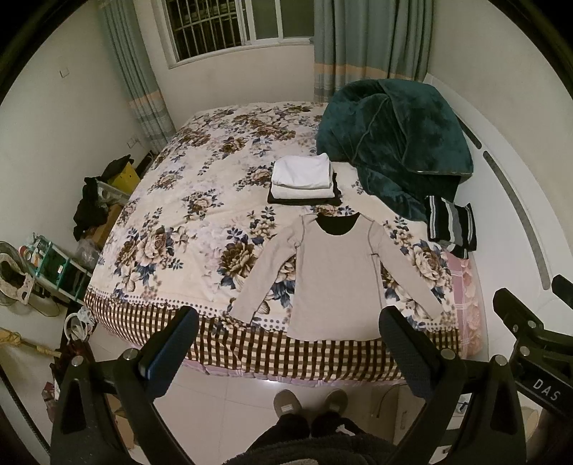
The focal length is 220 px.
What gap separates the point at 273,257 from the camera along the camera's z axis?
78.3cm

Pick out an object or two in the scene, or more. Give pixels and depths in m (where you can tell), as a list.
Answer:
- shelf [53, 257]
- dark green blanket [394, 143]: 0.856 m

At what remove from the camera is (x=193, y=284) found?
29.20 inches

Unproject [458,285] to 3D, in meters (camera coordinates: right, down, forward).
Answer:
(0.653, 0.171, 0.668)

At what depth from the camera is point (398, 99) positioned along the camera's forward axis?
0.794 m

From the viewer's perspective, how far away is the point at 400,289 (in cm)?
69.1

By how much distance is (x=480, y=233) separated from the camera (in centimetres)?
70.2

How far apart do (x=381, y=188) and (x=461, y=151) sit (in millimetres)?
465

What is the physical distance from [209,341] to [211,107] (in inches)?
77.76

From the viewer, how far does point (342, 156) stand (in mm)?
1014

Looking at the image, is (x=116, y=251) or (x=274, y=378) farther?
(x=116, y=251)

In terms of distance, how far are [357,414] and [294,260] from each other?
39.67 inches

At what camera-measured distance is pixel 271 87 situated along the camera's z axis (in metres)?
1.593

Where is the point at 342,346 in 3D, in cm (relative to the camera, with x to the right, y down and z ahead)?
(15.6, 31.9, 60.9)

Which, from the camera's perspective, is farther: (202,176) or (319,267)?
(202,176)

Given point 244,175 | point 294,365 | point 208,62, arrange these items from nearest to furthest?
point 294,365 < point 244,175 < point 208,62

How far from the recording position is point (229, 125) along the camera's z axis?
129.8 cm

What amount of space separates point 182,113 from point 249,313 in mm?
2024
